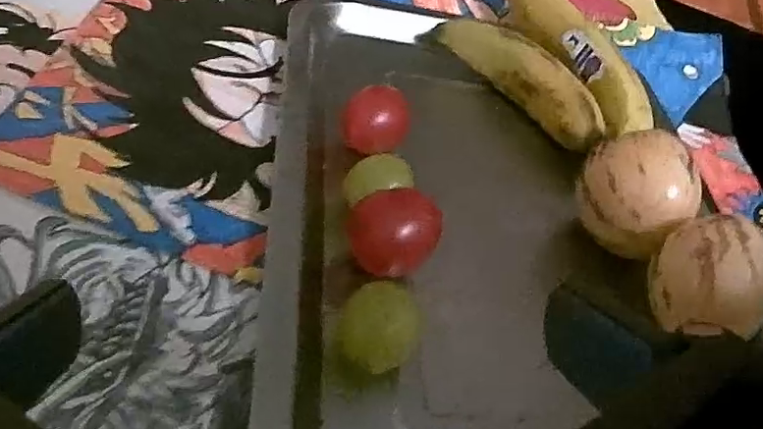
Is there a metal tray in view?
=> Yes.
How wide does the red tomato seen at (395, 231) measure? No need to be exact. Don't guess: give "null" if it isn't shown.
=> 32 millimetres.
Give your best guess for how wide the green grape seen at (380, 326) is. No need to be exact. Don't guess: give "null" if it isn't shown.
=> 24 millimetres.
